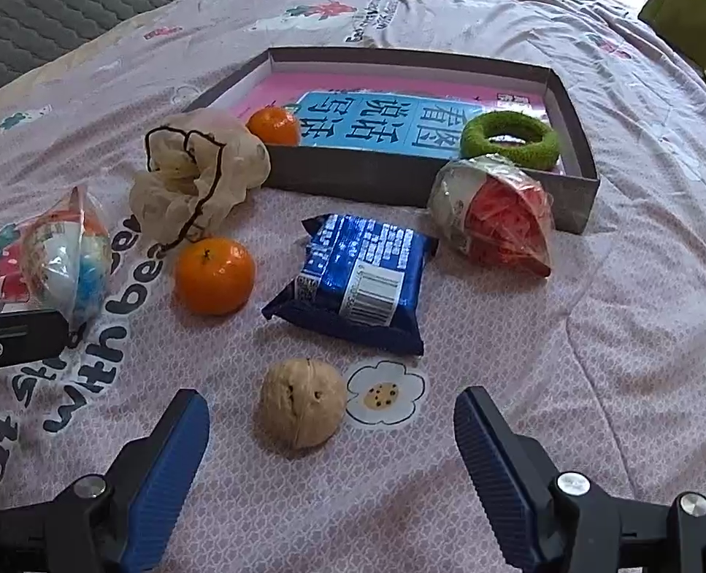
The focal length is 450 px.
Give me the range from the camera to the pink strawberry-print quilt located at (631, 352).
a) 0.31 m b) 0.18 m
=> b
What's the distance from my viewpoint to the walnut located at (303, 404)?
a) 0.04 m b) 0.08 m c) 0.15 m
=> c
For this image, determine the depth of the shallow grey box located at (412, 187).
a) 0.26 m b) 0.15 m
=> a
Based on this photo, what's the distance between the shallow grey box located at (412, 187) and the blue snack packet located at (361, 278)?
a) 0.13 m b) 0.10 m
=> b
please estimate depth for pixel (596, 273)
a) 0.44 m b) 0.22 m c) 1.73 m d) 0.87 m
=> b
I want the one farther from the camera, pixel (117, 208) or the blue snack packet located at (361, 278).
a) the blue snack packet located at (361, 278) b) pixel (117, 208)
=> b
